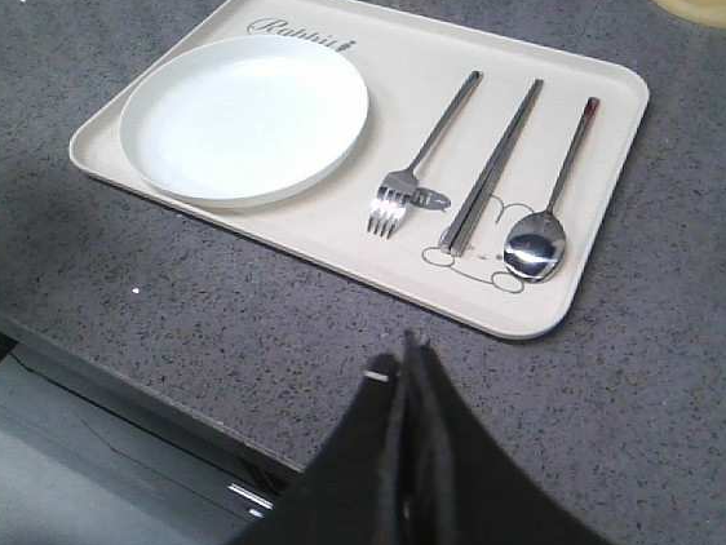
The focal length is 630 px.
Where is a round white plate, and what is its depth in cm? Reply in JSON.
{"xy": [246, 119], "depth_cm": 49.3}
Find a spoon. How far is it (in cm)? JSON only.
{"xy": [535, 242], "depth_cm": 39.6}
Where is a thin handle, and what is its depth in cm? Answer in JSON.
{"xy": [474, 76], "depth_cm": 51.5}
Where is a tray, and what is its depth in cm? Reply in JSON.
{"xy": [415, 60], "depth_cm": 53.6}
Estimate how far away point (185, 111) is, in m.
0.50
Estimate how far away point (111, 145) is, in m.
0.48
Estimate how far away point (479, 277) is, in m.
0.40
